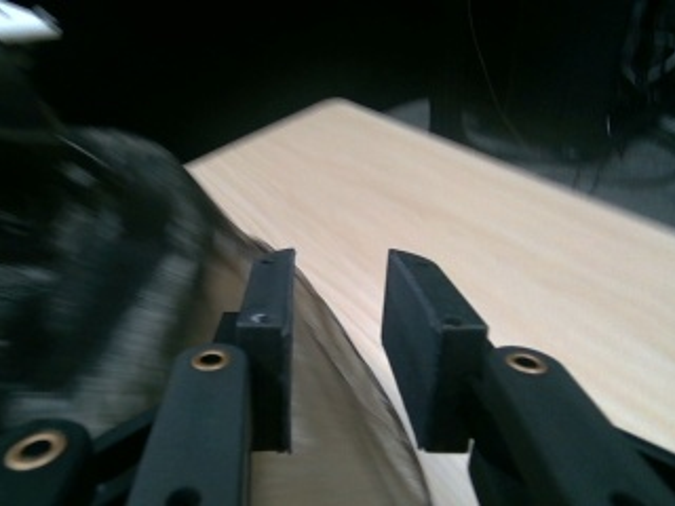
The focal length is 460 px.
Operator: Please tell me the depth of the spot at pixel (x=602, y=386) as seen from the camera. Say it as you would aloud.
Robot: twelve inches
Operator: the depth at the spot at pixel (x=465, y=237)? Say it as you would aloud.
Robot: sixteen inches
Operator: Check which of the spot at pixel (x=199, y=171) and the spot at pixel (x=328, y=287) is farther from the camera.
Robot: the spot at pixel (x=199, y=171)
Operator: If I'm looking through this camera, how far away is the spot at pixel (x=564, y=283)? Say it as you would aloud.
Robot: fourteen inches
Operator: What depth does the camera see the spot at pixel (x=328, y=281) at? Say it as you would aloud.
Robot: fifteen inches
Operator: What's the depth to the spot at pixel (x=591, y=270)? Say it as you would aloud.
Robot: fourteen inches
